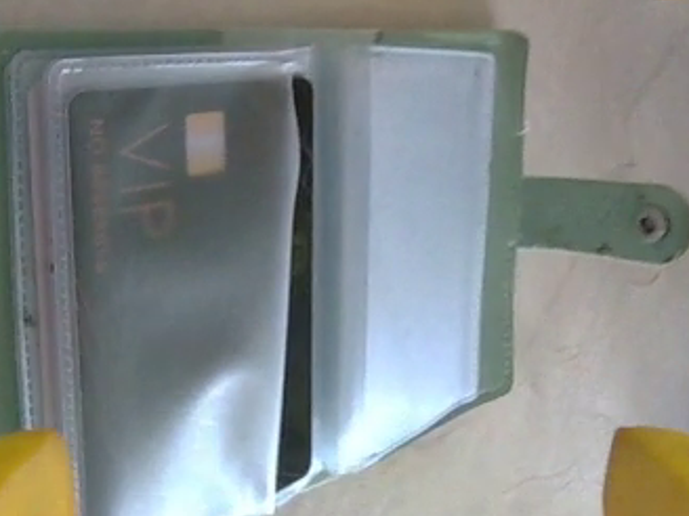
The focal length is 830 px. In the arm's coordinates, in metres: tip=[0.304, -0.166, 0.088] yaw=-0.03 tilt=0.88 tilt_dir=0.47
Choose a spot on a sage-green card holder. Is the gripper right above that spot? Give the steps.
Sage-green card holder: at (219, 254)
Spot straight below the gripper: (68, 361)
Gap right in the image ≈ 0.030 m
Gap up in the image ≈ 0.014 m
Image right, in the arm's axes = (cos(yaw), sin(yaw)) = (cos(-0.03), sin(-0.03)) = (1.000, -0.030)
Image up, in the arm's axes = (-sin(yaw), cos(yaw)) = (0.030, 1.000)
Move = gap right × image right + gap up × image up = 0.030 × (1.000, -0.030) + 0.014 × (0.030, 1.000) = (0.030, 0.013) m
Goal = tip + move = (0.304, -0.166) + (0.030, 0.013) = (0.334, -0.153) m
Distance to move = √(0.030² + 0.013²) = 0.033 m
Lined up (within 0.02 m)? 0.033 ≥ 0.02, so no
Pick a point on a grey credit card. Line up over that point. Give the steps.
Grey credit card: at (185, 170)
Spot straight below the gripper: (68, 361)
Gap right in the image ≈ 0.022 m
Gap up in the image ≈ 0.030 m
Image right, in the arm's axes = (cos(yaw), sin(yaw)) = (cos(-0.03), sin(-0.03)) = (1.000, -0.030)
Image up, in the arm's axes = (-sin(yaw), cos(yaw)) = (0.030, 1.000)
Move = gap right × image right + gap up × image up = 0.022 × (1.000, -0.030) + 0.030 × (0.030, 1.000) = (0.023, 0.029) m
Goal = tip + move = (0.304, -0.166) + (0.023, 0.029) = (0.327, -0.137) m
Distance to move = √(0.023² + 0.029²) = 0.037 m
Lined up before moving (within 0.02 m)? 0.037 ≥ 0.02, so no
